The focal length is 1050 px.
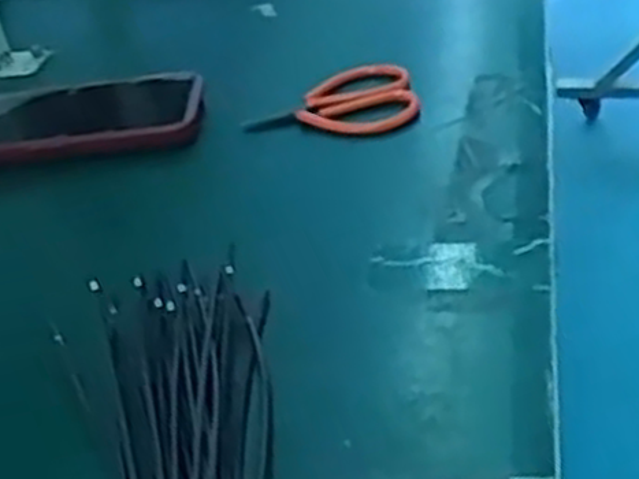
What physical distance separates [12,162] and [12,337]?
0.192 m

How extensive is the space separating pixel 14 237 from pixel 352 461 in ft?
0.971

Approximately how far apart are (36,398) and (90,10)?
0.473 metres

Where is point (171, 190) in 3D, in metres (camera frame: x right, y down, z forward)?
(-0.092, -0.030, 0.665)

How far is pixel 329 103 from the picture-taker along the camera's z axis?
718 mm

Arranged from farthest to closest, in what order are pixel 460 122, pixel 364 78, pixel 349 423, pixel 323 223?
pixel 364 78 > pixel 460 122 > pixel 323 223 > pixel 349 423

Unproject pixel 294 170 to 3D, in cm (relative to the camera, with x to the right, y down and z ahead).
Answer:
(-1.5, -4.3, 66.5)

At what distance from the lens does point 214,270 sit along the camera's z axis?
0.562 m

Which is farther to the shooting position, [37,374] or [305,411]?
[37,374]

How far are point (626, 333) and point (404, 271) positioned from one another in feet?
4.598

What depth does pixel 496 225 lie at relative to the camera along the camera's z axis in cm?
58.8

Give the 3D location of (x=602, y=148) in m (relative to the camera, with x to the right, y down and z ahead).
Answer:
(0.538, -0.173, 1.981)

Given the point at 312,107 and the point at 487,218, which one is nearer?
the point at 487,218

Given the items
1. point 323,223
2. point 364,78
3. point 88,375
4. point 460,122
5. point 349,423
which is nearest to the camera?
point 349,423

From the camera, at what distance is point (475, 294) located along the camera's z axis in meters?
0.542

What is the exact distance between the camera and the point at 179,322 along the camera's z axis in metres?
0.538

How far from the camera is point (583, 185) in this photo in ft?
6.498

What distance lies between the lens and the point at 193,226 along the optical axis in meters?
0.607

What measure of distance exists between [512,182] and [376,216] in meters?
0.084

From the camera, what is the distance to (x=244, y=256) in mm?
567

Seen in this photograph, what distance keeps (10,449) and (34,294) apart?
0.090 m

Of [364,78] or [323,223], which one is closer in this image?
[323,223]

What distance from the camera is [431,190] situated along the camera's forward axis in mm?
622
